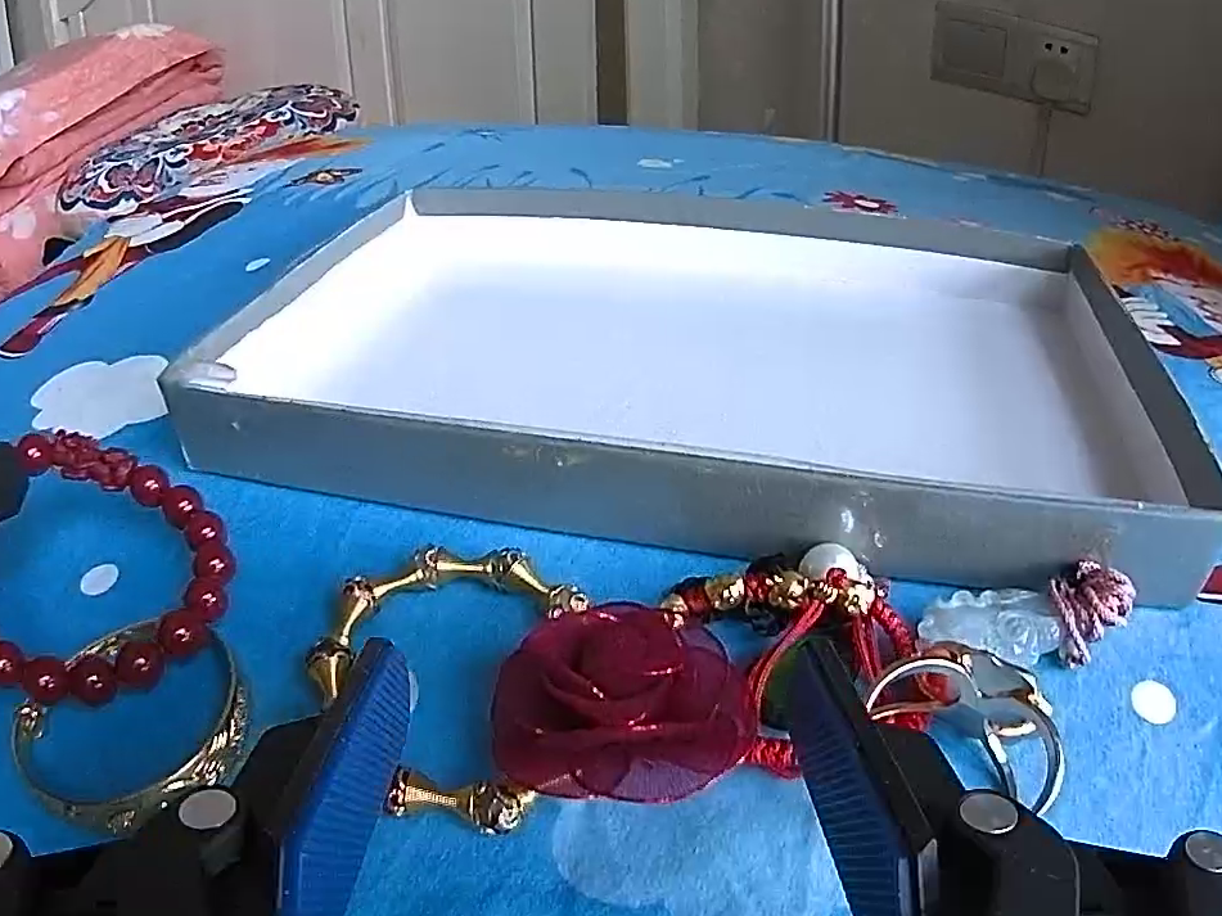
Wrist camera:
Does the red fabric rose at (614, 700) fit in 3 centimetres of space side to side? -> no
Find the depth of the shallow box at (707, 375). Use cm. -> 25.1
